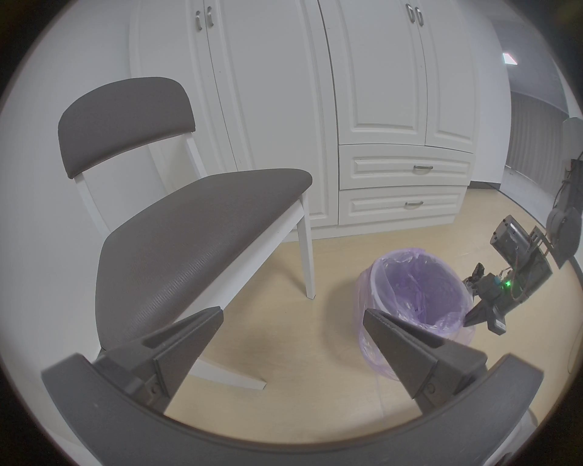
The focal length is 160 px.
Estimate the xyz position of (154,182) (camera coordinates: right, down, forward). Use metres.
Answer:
(-0.792, -0.297, 0.710)

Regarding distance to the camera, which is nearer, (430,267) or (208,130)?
(430,267)

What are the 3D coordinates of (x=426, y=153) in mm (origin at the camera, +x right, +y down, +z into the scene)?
(584, -349, 499)

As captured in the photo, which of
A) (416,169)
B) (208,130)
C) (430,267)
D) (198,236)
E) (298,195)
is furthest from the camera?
(416,169)

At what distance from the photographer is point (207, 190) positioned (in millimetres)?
295

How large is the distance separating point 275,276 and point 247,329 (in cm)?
24.5

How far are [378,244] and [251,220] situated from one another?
0.716 m

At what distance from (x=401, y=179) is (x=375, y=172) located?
13.8 centimetres

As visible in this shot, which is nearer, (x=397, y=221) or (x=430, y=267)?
(x=430, y=267)

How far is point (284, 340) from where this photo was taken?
1.420 feet

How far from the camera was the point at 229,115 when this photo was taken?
1.511ft

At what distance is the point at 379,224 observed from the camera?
742 mm

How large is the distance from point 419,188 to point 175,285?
0.899 m

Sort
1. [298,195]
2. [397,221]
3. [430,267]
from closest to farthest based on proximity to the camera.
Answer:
1. [298,195]
2. [430,267]
3. [397,221]

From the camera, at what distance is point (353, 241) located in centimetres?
75.7

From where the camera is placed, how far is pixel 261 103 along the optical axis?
1.449ft

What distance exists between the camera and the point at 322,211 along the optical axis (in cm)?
70.0

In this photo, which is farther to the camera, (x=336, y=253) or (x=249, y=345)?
(x=336, y=253)

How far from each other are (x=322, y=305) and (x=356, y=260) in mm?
264

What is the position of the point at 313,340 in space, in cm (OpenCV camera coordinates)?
(6.8, 32.4, 42.2)

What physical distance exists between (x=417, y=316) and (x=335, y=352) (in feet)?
0.823

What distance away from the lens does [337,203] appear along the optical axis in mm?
675

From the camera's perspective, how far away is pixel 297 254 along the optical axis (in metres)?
0.751
